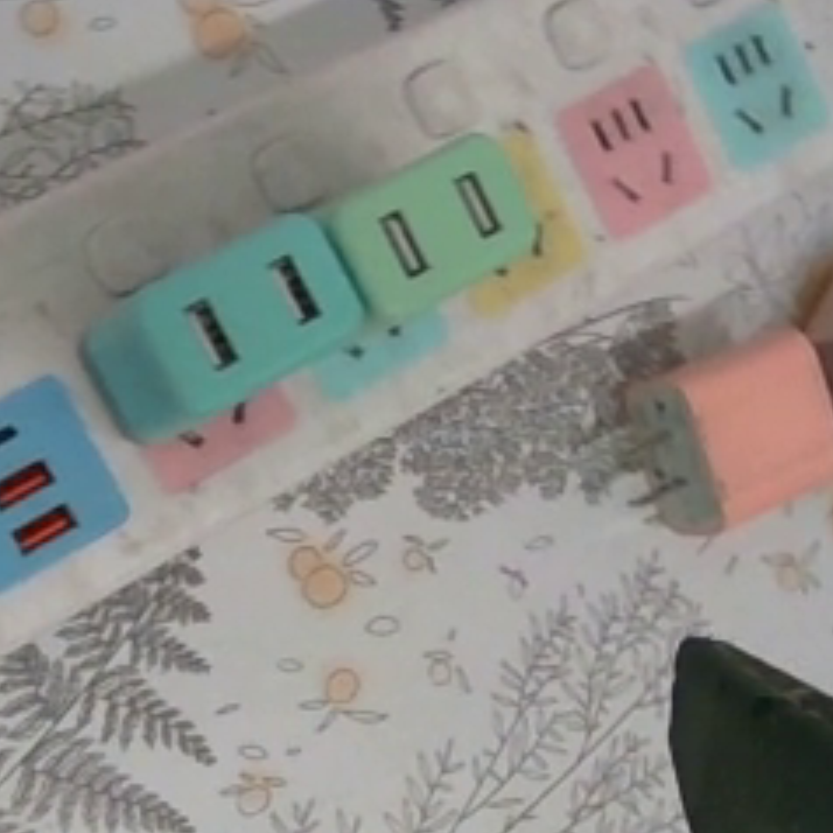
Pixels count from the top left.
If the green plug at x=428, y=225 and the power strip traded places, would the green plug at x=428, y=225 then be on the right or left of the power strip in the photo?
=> left
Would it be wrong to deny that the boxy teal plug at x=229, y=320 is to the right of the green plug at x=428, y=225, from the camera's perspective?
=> no
